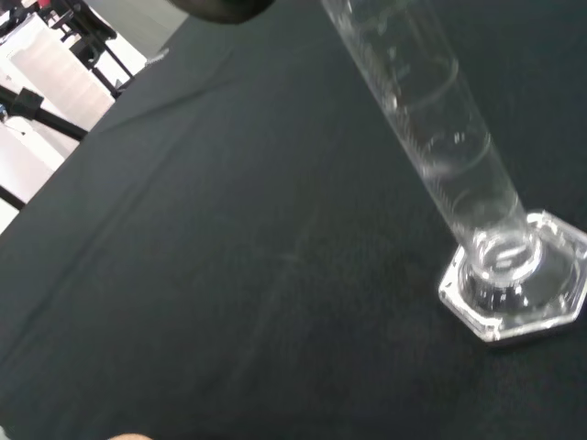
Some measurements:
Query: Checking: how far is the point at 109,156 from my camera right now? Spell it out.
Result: sixty-four centimetres
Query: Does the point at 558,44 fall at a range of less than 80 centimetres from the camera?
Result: yes
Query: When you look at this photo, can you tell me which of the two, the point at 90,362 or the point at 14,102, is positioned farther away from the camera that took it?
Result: the point at 14,102
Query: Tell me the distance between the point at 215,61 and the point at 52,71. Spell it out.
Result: two hundred thirty-six centimetres
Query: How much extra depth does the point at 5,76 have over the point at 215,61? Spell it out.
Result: one hundred ninety-one centimetres
